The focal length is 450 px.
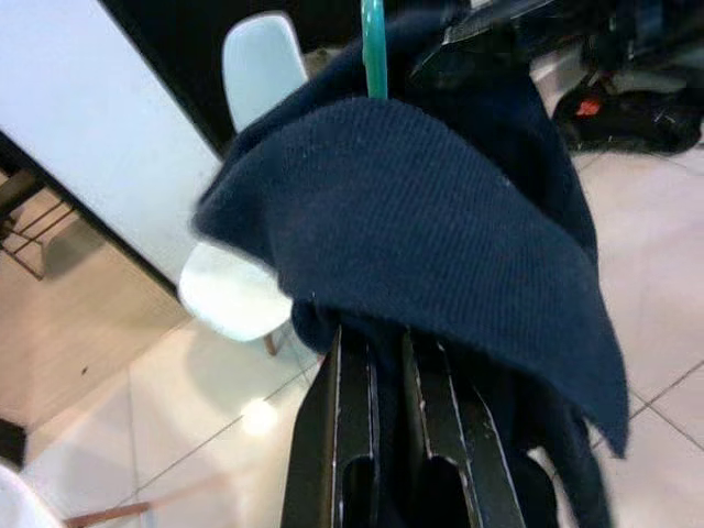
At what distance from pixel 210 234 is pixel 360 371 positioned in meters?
0.060

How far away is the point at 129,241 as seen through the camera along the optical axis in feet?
3.598

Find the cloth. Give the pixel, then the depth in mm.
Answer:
(439, 241), 78 mm

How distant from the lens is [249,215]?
0.350 ft

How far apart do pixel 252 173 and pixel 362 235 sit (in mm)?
37

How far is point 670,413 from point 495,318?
97.1cm

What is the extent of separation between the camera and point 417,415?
7.2 centimetres

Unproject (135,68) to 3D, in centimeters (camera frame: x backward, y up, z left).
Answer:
(-93.7, 41.1, 46.2)

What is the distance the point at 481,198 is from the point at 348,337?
36 millimetres

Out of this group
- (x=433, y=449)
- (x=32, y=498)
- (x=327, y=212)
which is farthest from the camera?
(x=32, y=498)

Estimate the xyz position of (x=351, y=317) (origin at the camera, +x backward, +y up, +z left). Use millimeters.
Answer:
(-87, -11, 1)

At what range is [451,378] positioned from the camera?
0.250 ft

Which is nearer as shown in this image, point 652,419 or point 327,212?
point 327,212

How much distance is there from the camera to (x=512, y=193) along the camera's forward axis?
85 millimetres

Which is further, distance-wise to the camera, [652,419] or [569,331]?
[652,419]

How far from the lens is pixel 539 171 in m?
0.132

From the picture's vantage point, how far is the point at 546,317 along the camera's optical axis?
0.256ft

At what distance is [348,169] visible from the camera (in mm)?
88
